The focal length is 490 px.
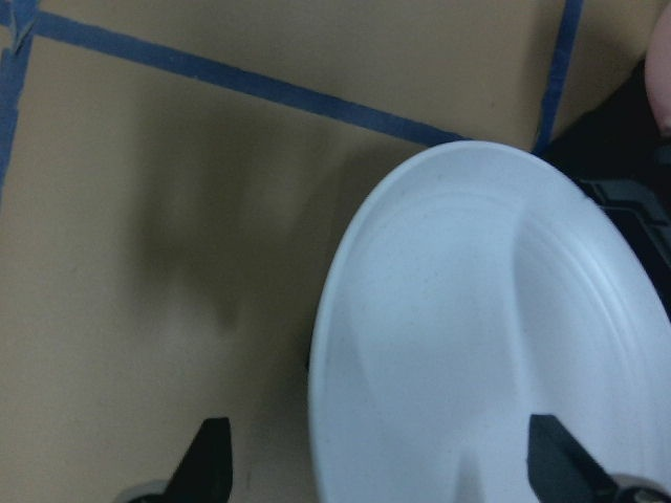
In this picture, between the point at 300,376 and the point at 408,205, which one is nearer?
the point at 408,205

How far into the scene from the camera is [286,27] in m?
0.213

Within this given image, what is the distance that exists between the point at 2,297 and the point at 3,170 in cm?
5.1

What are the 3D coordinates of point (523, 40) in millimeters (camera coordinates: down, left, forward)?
(-105, -91, 239)

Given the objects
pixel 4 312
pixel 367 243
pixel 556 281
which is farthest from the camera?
pixel 556 281

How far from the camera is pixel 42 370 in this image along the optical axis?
0.666ft

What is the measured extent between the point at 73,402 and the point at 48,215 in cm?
8.0

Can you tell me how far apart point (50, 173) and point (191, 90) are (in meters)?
0.066

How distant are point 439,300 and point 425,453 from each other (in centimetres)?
6.0

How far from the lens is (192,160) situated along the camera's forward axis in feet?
0.686

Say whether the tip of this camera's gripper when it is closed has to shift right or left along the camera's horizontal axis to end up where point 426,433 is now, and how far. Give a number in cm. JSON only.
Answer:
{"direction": "right", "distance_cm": 2.2}

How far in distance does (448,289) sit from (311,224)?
68mm

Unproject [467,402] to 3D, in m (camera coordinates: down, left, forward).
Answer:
(0.063, -0.054, 0.205)

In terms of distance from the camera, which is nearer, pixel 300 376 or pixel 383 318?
pixel 383 318

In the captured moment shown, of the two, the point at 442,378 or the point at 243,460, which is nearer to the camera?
the point at 442,378

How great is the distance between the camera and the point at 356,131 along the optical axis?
22.4 centimetres

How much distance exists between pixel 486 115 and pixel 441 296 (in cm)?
9.9

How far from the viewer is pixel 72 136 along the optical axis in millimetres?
198

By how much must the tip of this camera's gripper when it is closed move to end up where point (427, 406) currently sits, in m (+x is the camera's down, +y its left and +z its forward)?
(0.003, -0.023, 0.033)

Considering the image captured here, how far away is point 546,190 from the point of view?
0.207 meters

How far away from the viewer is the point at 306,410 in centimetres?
23.1

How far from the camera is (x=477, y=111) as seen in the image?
9.33 inches

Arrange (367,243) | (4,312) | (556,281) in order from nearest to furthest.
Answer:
(367,243), (4,312), (556,281)

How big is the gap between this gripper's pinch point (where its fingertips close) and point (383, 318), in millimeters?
39

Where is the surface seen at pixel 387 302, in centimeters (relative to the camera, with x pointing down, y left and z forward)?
(1.8, -1.8, 18.0)

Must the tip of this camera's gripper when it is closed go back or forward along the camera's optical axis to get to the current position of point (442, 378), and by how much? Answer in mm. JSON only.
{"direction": "forward", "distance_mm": 39}

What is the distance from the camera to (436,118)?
23.3cm
